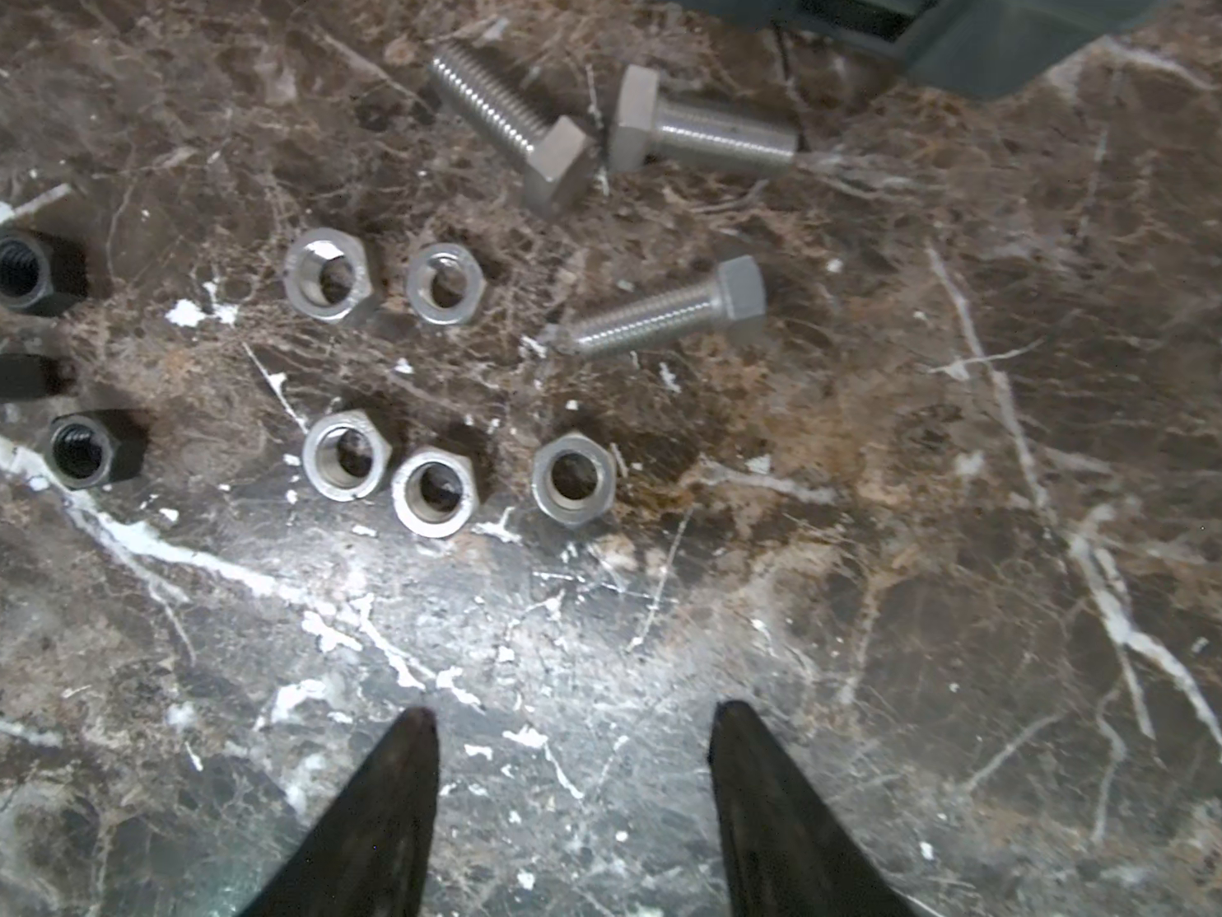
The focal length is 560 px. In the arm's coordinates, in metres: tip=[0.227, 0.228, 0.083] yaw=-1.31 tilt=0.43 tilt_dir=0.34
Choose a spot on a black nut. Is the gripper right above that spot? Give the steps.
Black nut: pixel (96, 441)
Going straight down, the gripper lands at: (586, 589)
Error right in the picture ≈ -0.150 m
Error up in the picture ≈ 0.041 m
Picture right, in the arm's axes = (cos(yaw), sin(yaw)) = (cos(-1.31), sin(-1.31)) = (0.258, -0.966)
Picture up, in the arm's axes = (-sin(yaw), cos(yaw)) = (0.966, 0.258)
Move = error right × picture right + error up × picture up = -0.150 × (0.258, -0.966) + 0.041 × (0.966, 0.258) = (0.001, 0.155) m
New position = tip + move = (0.227, 0.228) + (0.001, 0.155) = (0.228, 0.383) m
Distance to move = √(0.001² + 0.155²) = 0.155 m
Lined up (within 0.02 m)? 0.155 ≥ 0.02, so no
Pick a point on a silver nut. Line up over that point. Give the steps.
Silver nut: pixel (574, 496)
Going straight down, the gripper lands at: (586, 589)
Error right in the picture ≈ -0.004 m
Error up in the picture ≈ 0.027 m
Picture right, in the arm's axes = (cos(yaw), sin(yaw)) = (cos(-1.31), sin(-1.31)) = (0.258, -0.966)
Picture up, in the arm's axes = (-sin(yaw), cos(yaw)) = (0.966, 0.258)
Move = error right × picture right + error up × picture up = -0.004 × (0.258, -0.966) + 0.027 × (0.966, 0.258) = (0.025, 0.011) m
New position = tip + move = (0.227, 0.228) + (0.025, 0.011) = (0.252, 0.239) m
Distance to move = √(0.025² + 0.011²) = 0.027 m
Lined up before the move (within 0.02 m)? 0.027 ≥ 0.02, so no
